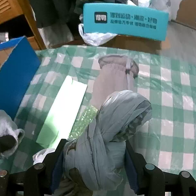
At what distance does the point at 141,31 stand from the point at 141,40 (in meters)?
0.055

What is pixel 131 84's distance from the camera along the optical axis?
249 millimetres

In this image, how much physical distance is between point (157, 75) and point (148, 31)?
0.874 ft

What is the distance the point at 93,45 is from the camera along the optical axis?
0.511 metres

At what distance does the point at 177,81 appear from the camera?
0.281 m

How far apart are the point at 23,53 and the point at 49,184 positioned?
0.322m

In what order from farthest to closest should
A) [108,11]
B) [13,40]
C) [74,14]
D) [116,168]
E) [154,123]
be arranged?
[74,14]
[108,11]
[13,40]
[154,123]
[116,168]

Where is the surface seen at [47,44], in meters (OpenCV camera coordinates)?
(-0.337, -0.367, 0.754)

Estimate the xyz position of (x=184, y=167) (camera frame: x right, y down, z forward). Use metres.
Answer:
(0.181, 0.136, 0.186)

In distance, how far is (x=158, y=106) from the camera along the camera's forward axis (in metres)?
0.263

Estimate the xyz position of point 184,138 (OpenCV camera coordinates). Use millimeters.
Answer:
(190, 83, 219)

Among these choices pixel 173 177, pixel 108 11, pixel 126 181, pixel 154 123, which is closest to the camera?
pixel 173 177

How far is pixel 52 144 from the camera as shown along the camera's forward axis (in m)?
0.227

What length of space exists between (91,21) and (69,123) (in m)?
0.424

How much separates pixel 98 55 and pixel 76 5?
0.309 meters

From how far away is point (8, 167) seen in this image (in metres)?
0.197

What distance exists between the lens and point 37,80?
0.316 metres

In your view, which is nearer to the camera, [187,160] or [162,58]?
[187,160]

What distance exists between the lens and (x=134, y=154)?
85 mm

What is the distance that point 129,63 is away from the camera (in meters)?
0.246

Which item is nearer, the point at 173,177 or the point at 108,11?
the point at 173,177

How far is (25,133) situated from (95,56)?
257mm

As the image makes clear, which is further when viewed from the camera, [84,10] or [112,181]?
[84,10]
